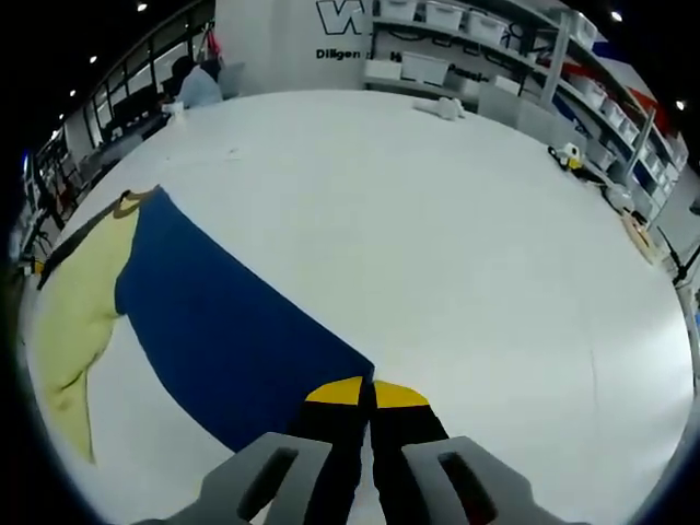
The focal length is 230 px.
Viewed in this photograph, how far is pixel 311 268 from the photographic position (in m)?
0.176

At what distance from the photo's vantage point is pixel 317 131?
346 mm

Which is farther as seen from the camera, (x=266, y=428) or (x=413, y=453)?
(x=266, y=428)

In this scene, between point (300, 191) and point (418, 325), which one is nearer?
point (418, 325)

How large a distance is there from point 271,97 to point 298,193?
26.06 inches

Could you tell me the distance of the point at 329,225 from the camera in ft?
0.672

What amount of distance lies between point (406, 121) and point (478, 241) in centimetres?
36.3

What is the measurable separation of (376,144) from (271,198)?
0.194 meters

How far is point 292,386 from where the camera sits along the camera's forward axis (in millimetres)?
114

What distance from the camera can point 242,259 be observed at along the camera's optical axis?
0.177 metres

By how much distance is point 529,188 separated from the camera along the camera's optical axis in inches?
12.03

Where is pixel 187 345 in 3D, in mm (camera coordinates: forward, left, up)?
(117, 117, -47)

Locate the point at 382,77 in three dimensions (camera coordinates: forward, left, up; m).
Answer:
(1.277, -0.147, 1.491)

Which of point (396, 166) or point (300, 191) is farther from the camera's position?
point (396, 166)

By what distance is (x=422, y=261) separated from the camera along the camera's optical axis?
0.614 feet

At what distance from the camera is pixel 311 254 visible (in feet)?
0.604

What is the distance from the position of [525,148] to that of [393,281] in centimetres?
65.7

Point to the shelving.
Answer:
[461, 50]
